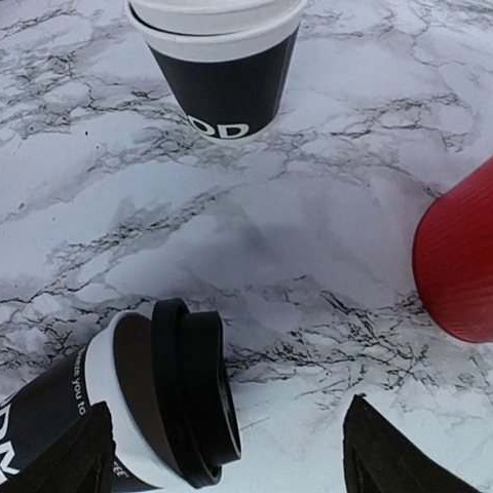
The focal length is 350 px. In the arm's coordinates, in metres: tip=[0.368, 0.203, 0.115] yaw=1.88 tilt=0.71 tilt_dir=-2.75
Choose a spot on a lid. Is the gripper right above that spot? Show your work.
Lid: pixel (199, 17)
Where the gripper would land: (240, 379)
Gap right in the picture ≈ -0.007 m
Gap up in the picture ≈ 0.133 m
Picture right, in the arm's axes = (cos(yaw), sin(yaw)) = (cos(1.88), sin(1.88)) = (-0.304, 0.953)
Picture up, in the arm's axes = (-sin(yaw), cos(yaw)) = (-0.953, -0.304)
Move = gap right × picture right + gap up × picture up = -0.007 × (-0.304, 0.953) + 0.133 × (-0.953, -0.304) = (-0.125, -0.047) m
Goal = tip + move = (0.368, 0.203) + (-0.125, -0.047) = (0.243, 0.156) m
Distance to move = √((-0.125)² + (-0.047)²) = 0.134 m
Lined up (within 0.02 m)? 0.134 ≥ 0.02, so no
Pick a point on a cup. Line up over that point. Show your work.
Cup: pixel (156, 370)
Where the gripper would land: (240, 379)
Gap right in the picture ≈ -0.029 m
Gap up in the picture ≈ 0.012 m
Picture right, in the arm's axes = (cos(yaw), sin(yaw)) = (cos(1.88), sin(1.88)) = (-0.304, 0.953)
Picture up, in the arm's axes = (-sin(yaw), cos(yaw)) = (-0.953, -0.304)
Move = gap right × picture right + gap up × picture up = -0.029 × (-0.304, 0.953) + 0.012 × (-0.953, -0.304) = (-0.003, -0.031) m
Goal = tip + move = (0.368, 0.203) + (-0.003, -0.031) = (0.365, 0.172) m
Distance to move = √((-0.003)² + (-0.031)²) = 0.031 m
Lined up before the move (within 0.02 m)? 0.031 ≥ 0.02, so no
